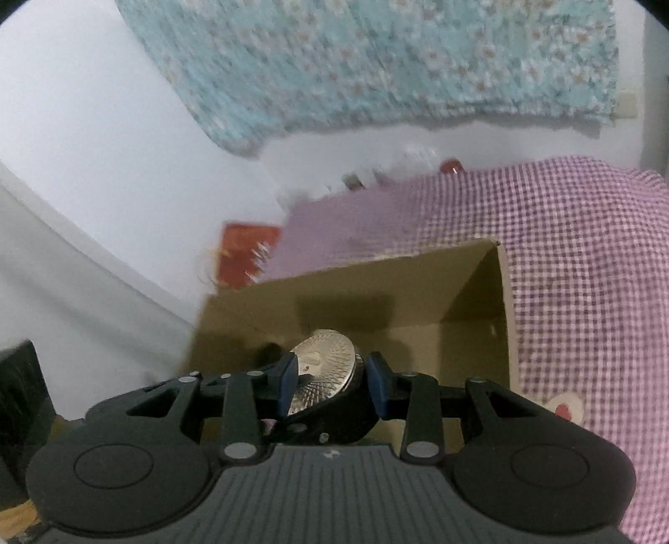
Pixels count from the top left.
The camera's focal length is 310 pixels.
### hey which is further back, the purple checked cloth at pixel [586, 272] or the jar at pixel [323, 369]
The purple checked cloth.

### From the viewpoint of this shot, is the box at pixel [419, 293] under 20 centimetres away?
No.

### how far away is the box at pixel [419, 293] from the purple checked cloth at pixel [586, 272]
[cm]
16.7 centimetres.

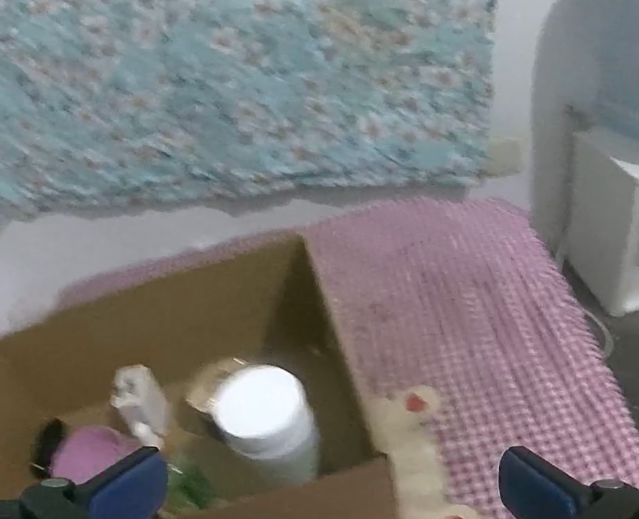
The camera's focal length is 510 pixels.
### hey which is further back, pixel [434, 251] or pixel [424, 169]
Pixel [424, 169].

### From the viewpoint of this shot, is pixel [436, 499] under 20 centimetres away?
No.

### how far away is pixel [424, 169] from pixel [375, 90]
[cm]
19.2 centimetres.

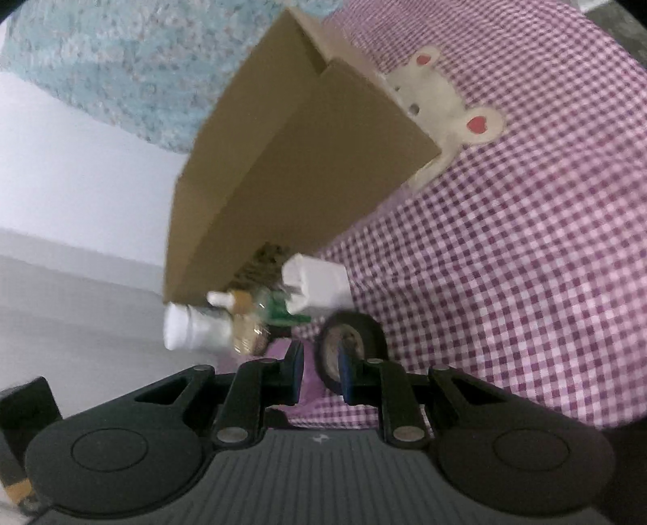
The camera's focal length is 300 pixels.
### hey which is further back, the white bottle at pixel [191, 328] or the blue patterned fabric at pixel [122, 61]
The blue patterned fabric.

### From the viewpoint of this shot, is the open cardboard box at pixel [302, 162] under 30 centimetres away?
Yes.

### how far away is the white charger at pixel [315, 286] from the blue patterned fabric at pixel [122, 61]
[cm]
105.0 centimetres.

